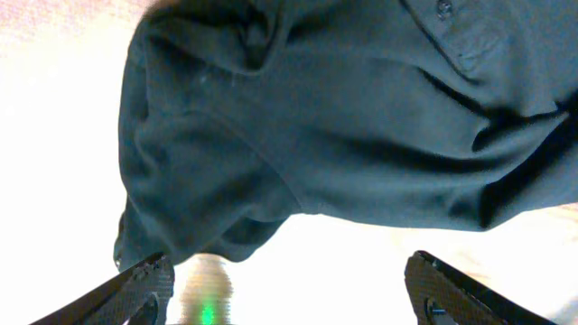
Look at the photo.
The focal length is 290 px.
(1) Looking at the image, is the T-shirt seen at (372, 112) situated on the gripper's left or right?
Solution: Right
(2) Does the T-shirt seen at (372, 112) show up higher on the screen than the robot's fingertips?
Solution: Yes
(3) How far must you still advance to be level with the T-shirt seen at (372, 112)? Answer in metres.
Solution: About 0.133 metres
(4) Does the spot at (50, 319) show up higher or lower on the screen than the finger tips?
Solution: Lower
